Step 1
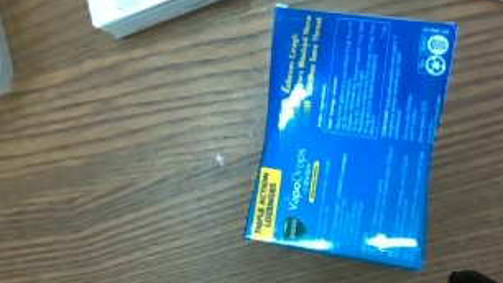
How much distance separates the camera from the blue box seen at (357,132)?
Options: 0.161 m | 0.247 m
0.247 m
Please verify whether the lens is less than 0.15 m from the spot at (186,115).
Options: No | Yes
No
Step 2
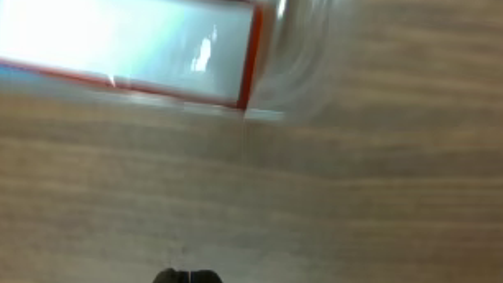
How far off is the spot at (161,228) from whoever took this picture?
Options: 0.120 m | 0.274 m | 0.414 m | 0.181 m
0.274 m
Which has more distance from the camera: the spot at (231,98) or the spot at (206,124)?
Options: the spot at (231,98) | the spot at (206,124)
the spot at (206,124)
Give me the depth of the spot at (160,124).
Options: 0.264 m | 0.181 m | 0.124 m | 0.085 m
0.264 m
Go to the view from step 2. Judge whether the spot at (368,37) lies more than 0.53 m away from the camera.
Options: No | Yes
No
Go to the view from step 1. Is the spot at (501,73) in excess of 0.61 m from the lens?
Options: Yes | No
No
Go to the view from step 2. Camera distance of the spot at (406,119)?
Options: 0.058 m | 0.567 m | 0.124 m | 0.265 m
0.265 m
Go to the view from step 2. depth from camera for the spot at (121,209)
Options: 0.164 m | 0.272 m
0.272 m
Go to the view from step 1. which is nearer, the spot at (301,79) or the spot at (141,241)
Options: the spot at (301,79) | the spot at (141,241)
the spot at (301,79)
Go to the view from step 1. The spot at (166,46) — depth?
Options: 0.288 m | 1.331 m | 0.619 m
0.288 m
